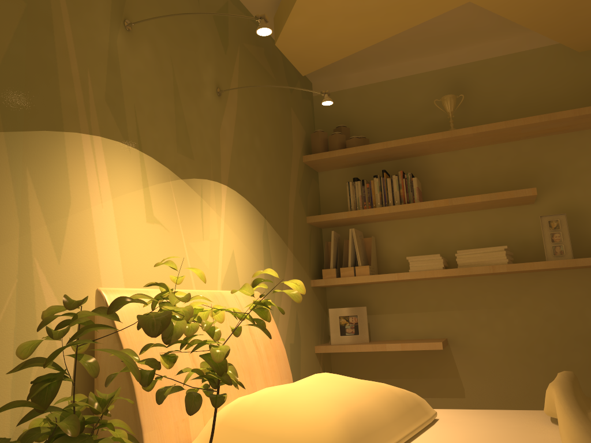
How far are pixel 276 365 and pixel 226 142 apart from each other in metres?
1.01

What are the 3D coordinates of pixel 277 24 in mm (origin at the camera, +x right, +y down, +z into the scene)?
(-89, -995, 2585)

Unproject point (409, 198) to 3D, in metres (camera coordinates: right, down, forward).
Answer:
(0.69, -0.14, 3.09)

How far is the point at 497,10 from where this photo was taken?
96.2 inches

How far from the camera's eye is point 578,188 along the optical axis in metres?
2.96

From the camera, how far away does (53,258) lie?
4.40 ft

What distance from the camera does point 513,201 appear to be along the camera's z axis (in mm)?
2906

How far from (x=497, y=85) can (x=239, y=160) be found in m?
1.81

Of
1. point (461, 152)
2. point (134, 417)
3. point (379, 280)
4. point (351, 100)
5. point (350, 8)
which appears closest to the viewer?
point (134, 417)

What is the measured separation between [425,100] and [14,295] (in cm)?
281

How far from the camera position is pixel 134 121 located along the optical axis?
68.0 inches

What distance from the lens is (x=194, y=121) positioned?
2.09 metres

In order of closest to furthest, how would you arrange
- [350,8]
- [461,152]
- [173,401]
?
[173,401]
[350,8]
[461,152]

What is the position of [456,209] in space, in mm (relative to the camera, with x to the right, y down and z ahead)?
(965, -71, 3074)

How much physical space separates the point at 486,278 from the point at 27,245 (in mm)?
2578

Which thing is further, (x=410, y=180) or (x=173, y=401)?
(x=410, y=180)

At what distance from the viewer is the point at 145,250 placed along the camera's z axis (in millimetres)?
1699

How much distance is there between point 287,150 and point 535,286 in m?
1.65

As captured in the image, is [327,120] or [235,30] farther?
[327,120]

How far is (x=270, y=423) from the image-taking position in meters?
1.38

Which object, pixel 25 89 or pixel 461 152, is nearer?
pixel 25 89

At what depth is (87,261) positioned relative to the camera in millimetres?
1452

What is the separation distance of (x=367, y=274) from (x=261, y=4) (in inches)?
64.2
